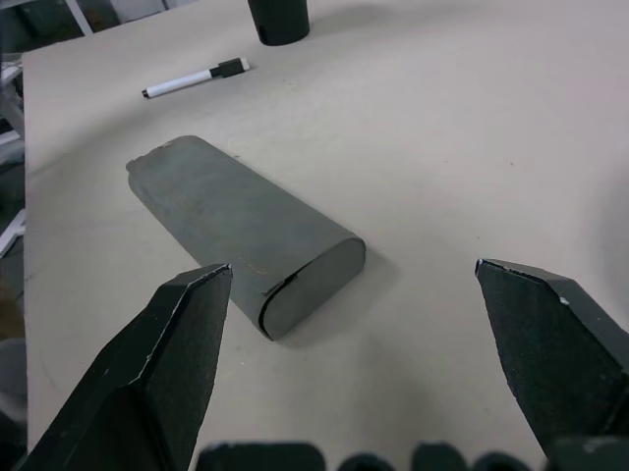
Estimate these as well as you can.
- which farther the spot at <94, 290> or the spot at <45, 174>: the spot at <45, 174>
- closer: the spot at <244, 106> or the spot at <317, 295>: the spot at <317, 295>
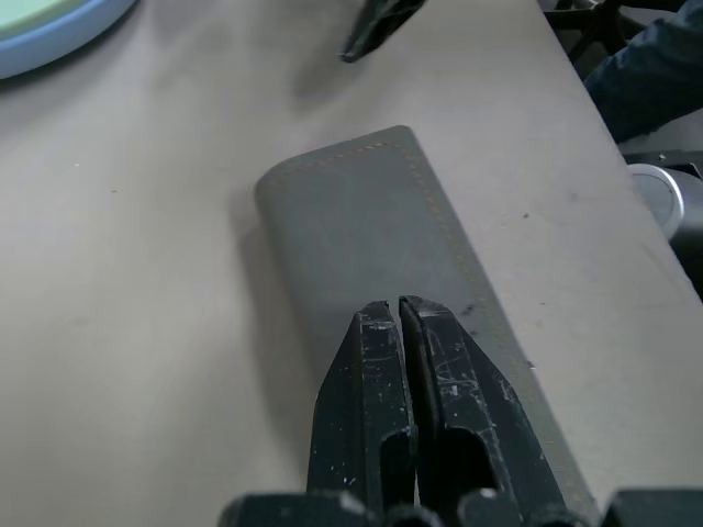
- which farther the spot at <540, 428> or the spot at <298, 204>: the spot at <298, 204>
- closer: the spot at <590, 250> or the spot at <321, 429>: the spot at <321, 429>
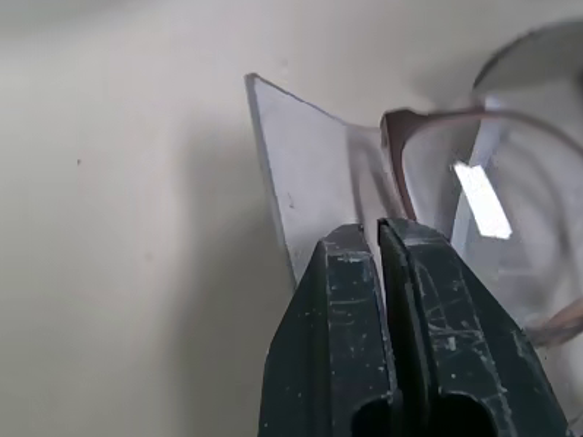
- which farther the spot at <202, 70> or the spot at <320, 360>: the spot at <202, 70>
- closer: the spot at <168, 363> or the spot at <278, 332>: the spot at <278, 332>
